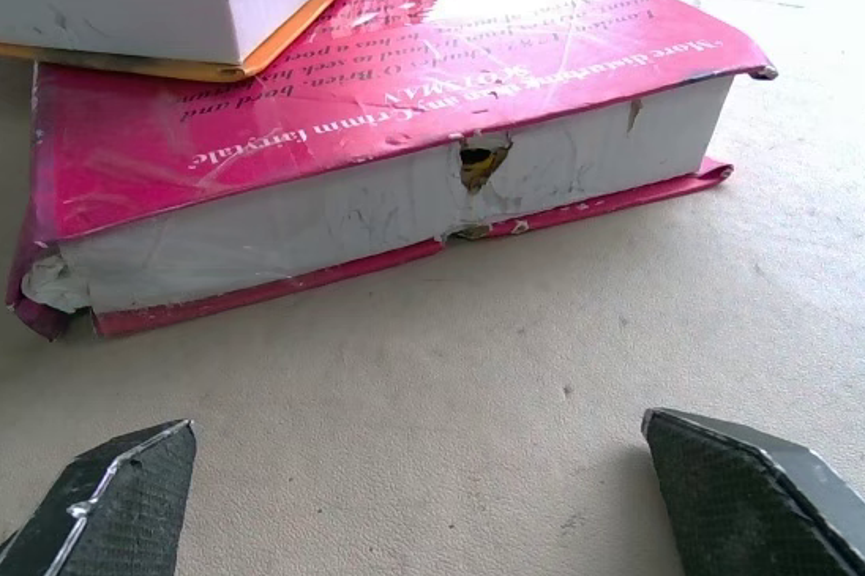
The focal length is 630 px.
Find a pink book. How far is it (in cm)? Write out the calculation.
Location: (430, 115)
Opposite edges: (27, 213), (744, 36)
Span in pixels = sqrt((744 - 27)**2 + (213 - 36)**2) = 739 px
Real span ~ 15.6 cm
Distance = focal length * real span / span in pixels = 630 * 15.6 / 739 = 13.3 cm
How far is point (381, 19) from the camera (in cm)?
15.9
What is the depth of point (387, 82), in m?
0.136
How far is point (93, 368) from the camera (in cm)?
12.1
